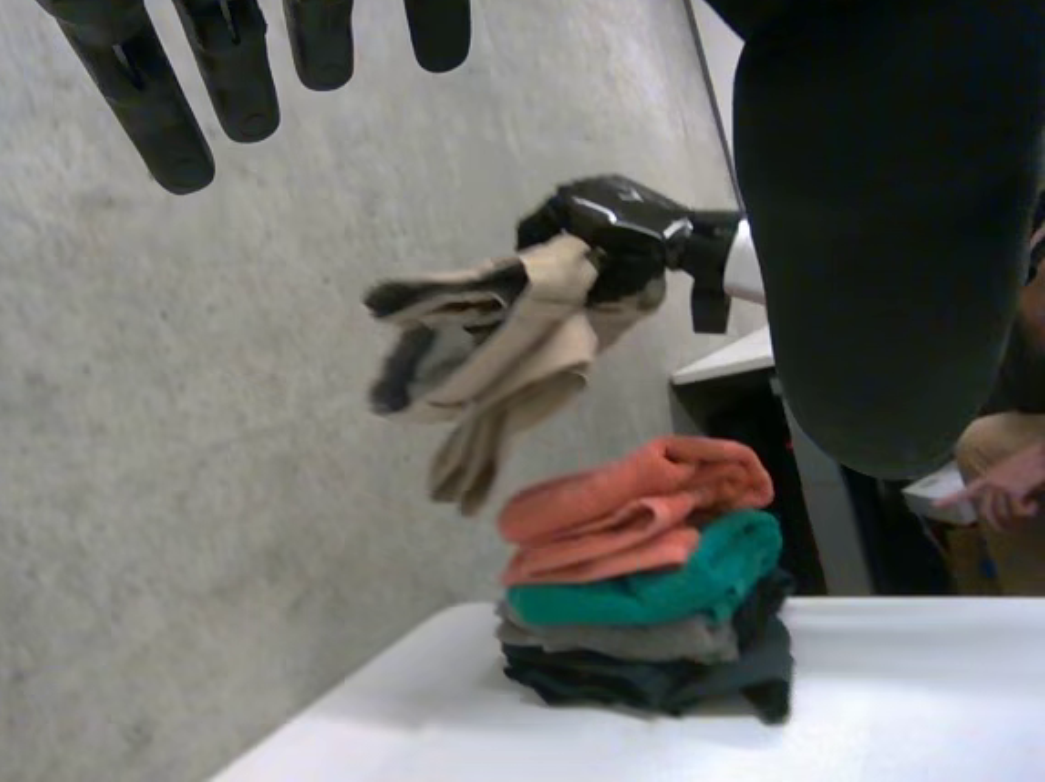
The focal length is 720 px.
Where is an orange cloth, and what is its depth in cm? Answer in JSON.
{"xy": [610, 522], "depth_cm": 58.9}
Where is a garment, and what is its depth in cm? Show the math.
Location: (739, 549)
Edge pixels: (554, 625), (779, 549)
Size in pixels = sqrt((779 - 554)^2 + (625 - 549)^2) = 237 px
Real size: about 20.9 cm
Depth = focal length * real size / size in pixels = 720 * 20.9 / 237 = 63.5 cm
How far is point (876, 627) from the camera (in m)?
0.615
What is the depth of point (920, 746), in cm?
46.0
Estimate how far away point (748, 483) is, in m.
0.637
